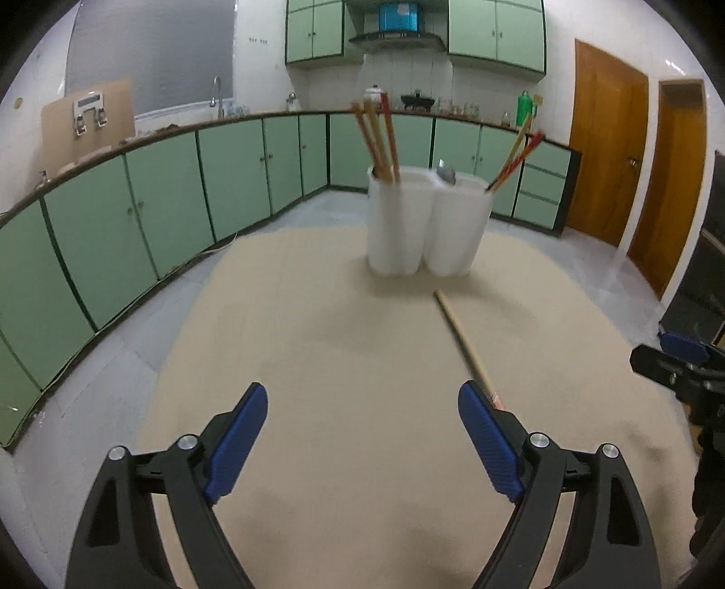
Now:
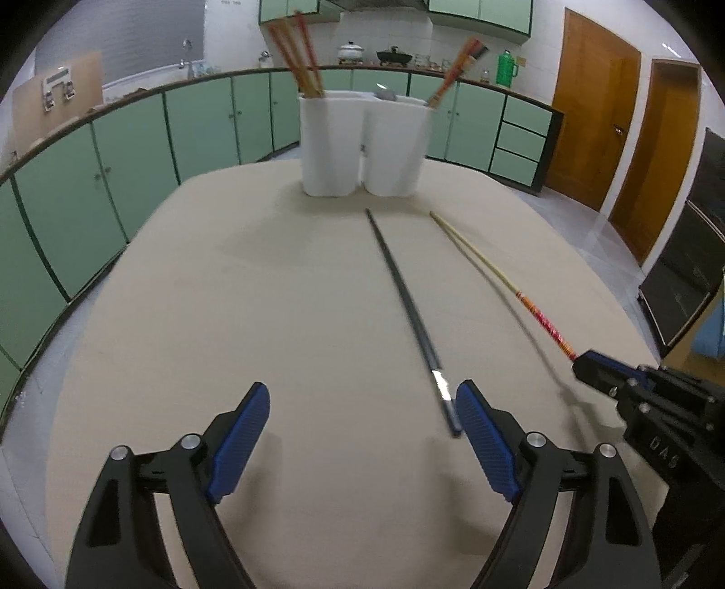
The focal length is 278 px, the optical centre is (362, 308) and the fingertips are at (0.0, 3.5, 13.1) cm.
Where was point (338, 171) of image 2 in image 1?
[406, 253]
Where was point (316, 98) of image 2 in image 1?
[391, 185]
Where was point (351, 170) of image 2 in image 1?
[418, 251]
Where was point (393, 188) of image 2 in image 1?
[452, 267]
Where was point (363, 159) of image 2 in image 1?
[428, 241]
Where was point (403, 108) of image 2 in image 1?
[468, 196]
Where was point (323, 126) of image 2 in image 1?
[396, 212]
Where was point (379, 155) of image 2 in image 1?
[443, 237]
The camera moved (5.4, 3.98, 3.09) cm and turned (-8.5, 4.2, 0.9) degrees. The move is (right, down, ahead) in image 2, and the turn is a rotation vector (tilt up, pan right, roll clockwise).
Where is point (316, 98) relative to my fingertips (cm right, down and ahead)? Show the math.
In image 1: (391, 185)
Lens distortion: too large to triangulate
Depth ≈ 21.0 cm
Right of the camera ≈ -4.4 cm
Down from the camera ≈ -20.2 cm
Offset = (right, down, depth) - fingertips = (-4.4, -20.2, 21.0) - (0.0, 3.5, 13.1) = (-4.4, -23.7, 7.9) cm
Between the fingers? no
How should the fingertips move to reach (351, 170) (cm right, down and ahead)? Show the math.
In image 1: (418, 251)
Lens distortion: small
Corrected for the turn = (418, 251) rotated by (8.5, -4.2, -0.9) degrees = (398, 207)
Shift in x = 398 - 351 = 47 px
Pixels from centre = 398 - 362 = 36 px
Depth = (focal length · move right - pixels from centre · move ahead) / shift = (278 · 5.4 - 36 · 3.09) / 47 = (1501.2 - 111.24) / 47 = 1389.96 / 47 = 29.6 cm
Right of the camera ≈ -1.2 cm
Down from the camera ≈ -16.0 cm
Offset = (right, down, depth) - fingertips = (-1.2, -16.0, 29.6) - (0.0, 3.5, 13.1) = (-1.2, -19.5, 16.5) cm
Between the fingers? no
